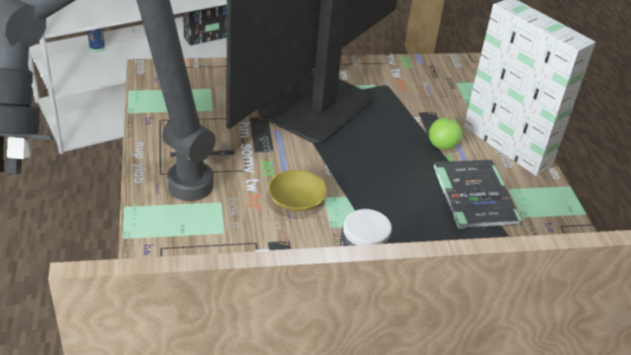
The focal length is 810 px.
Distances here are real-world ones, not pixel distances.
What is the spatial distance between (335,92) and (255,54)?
0.311m

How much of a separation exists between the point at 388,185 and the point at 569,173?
1.498m

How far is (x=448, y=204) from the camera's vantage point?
59.43 inches

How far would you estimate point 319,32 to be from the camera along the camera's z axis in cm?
156.7

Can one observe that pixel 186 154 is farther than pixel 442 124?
No

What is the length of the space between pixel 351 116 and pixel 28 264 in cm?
117.2

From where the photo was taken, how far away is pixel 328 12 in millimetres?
1528

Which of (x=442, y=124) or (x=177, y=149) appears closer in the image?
(x=177, y=149)

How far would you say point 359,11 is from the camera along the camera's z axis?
66.27 inches

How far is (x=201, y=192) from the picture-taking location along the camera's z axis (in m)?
1.454

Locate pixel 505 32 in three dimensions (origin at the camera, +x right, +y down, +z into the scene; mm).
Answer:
(356, -272, 1516)

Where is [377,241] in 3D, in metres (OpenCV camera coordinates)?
(0.095, 0.098, 1.232)

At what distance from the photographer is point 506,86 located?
5.131 ft

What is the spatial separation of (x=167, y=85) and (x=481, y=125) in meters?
0.684

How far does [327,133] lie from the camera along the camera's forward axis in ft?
5.351

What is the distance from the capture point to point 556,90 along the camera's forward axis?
147.4cm

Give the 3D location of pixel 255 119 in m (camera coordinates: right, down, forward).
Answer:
(-0.123, -0.119, 1.664)

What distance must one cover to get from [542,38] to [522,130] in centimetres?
19.8

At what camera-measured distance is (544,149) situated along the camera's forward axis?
1.551 metres

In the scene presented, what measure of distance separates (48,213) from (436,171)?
55.31 inches
